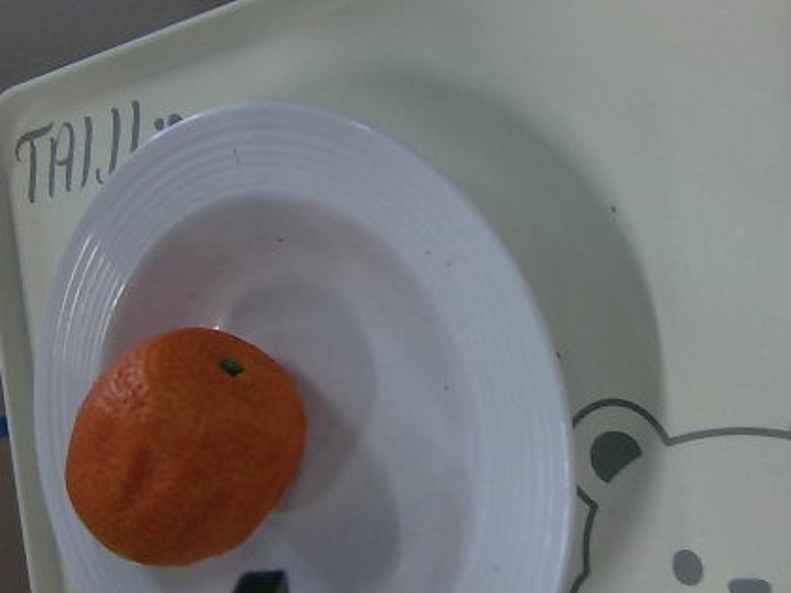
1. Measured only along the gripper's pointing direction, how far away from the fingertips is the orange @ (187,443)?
10.6 cm or so.
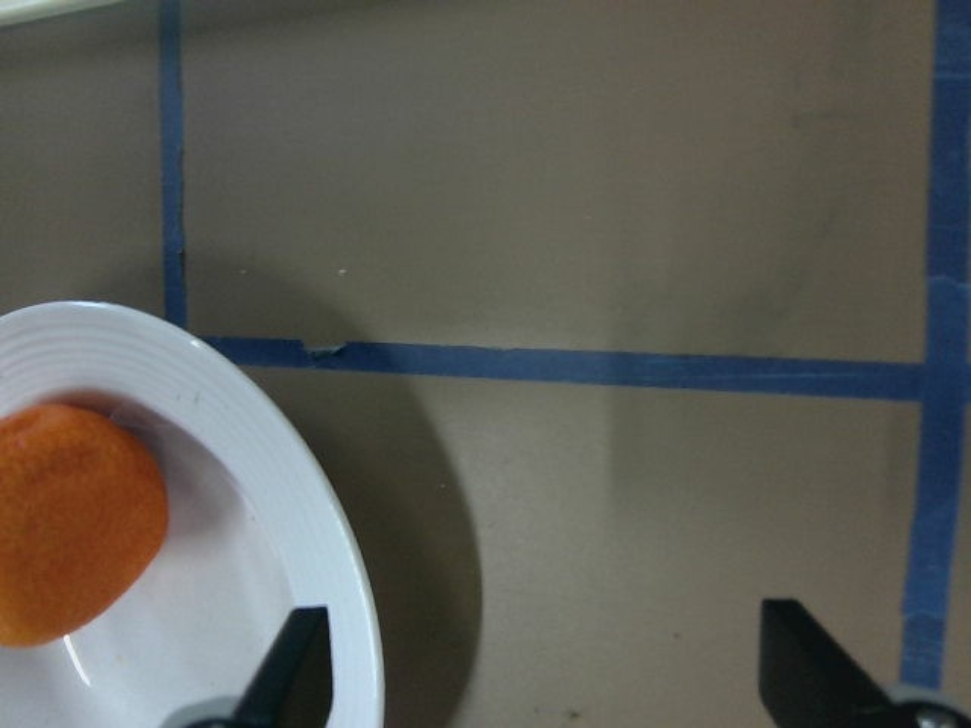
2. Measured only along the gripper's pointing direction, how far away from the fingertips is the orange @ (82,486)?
6.0 cm or so.
